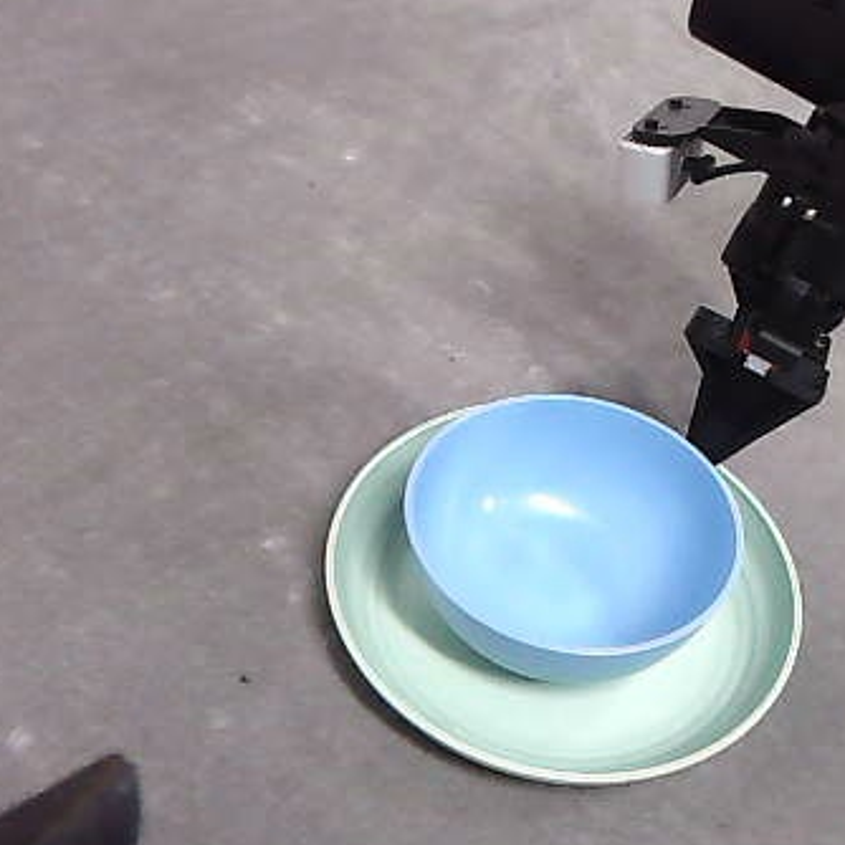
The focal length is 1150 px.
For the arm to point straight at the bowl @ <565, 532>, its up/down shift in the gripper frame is 12 centimeters down.
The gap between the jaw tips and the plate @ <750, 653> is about 38 centimeters.
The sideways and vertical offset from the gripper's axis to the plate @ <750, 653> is 8 centimeters right and 16 centimeters down.
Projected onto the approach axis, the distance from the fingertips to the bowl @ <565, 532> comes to 38 centimeters.
